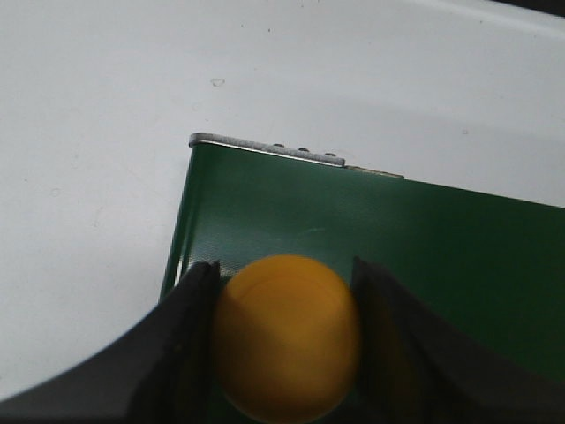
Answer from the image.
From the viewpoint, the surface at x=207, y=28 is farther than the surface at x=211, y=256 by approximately 10.4 cm.
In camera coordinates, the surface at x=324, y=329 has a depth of 10.5 cm.
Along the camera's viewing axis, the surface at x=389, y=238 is 22.1 cm out.
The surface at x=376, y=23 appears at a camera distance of 33.1 cm.
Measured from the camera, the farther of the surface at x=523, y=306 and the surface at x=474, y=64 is the surface at x=474, y=64.
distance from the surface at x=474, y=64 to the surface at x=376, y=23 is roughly 8.1 cm
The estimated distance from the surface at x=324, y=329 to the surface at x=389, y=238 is 12.4 cm.
